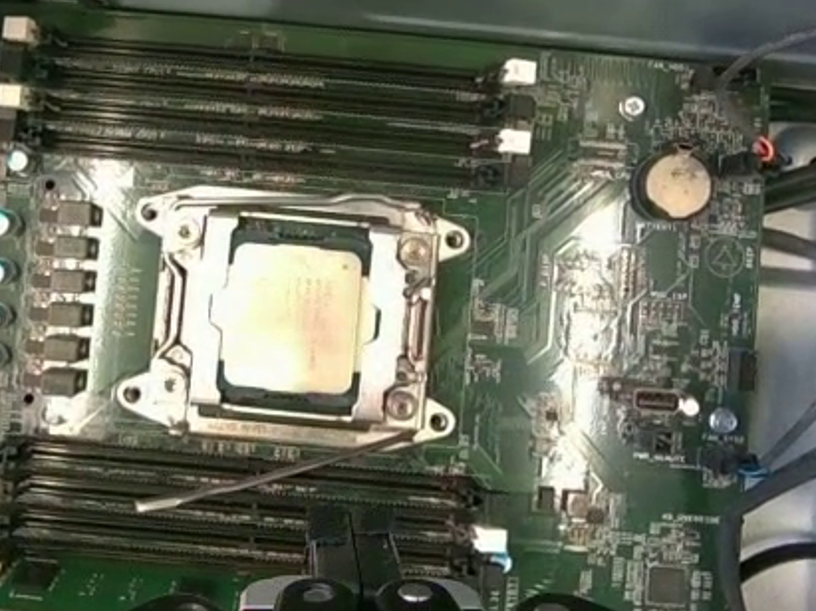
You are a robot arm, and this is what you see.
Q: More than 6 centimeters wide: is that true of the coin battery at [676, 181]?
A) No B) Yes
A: A
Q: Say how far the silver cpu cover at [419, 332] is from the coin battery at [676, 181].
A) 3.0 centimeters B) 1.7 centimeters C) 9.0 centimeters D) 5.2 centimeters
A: C
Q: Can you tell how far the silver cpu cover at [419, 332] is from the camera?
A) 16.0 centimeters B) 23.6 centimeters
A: B
